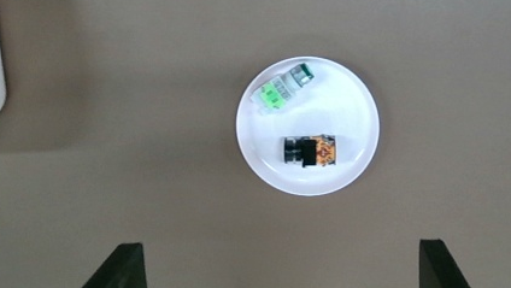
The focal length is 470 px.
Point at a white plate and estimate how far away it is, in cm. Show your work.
Position in the image: (335, 105)
Opposite edges: (257, 76), (357, 175)
Apparent span = √((357 - 257)² + (175 - 76)²) = 141 px
Physical span ≈ 18.4 cm
Distance = focal length · physical span / apparent span = 470 · 18.4 / 141 = 61.3 cm
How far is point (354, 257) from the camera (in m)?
0.64
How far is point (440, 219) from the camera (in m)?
0.62
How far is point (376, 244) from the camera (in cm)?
63.6
